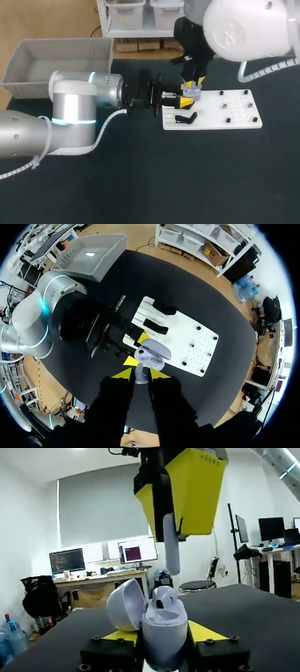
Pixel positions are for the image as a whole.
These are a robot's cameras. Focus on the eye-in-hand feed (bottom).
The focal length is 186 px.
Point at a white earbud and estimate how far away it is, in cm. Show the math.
Position in the image: (171, 550)
Edges: (168, 513), (174, 574)
Span in the image = sqrt((174 - 168)^2 + (574 - 513)^2) = 61 px
Actual span ≈ 3.1 cm
Distance = focal length * actual span / span in the image = 186 * 3.1 / 61 = 9.5 cm
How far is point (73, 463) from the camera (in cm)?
234.8
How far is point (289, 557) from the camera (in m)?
2.802
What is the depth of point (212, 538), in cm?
295.5
